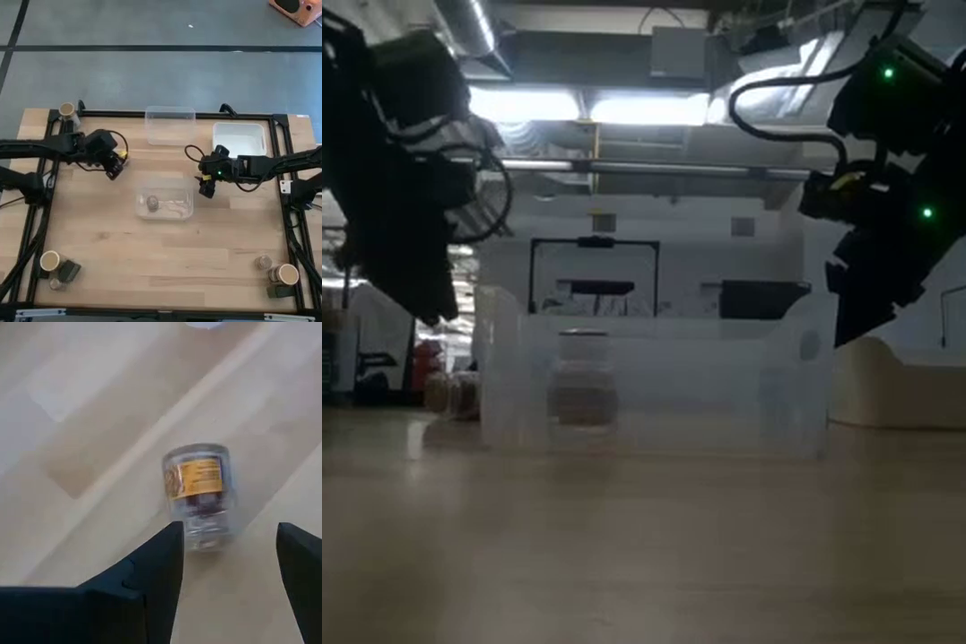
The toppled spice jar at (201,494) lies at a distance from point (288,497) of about 7 cm.
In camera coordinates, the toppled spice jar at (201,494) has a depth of 16 cm.
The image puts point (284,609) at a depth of 17 cm.
